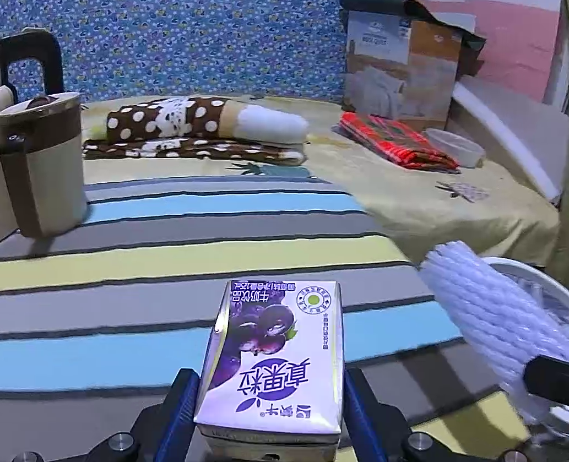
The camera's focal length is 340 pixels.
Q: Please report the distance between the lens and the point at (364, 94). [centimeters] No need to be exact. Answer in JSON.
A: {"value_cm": 132}
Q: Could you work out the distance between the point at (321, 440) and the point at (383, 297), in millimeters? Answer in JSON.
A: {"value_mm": 190}
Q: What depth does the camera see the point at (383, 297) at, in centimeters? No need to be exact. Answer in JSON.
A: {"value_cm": 27}
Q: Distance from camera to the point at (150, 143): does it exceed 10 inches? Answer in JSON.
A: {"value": true}
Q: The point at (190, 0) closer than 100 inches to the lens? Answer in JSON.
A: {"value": true}
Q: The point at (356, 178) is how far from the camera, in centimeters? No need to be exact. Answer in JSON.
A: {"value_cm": 72}
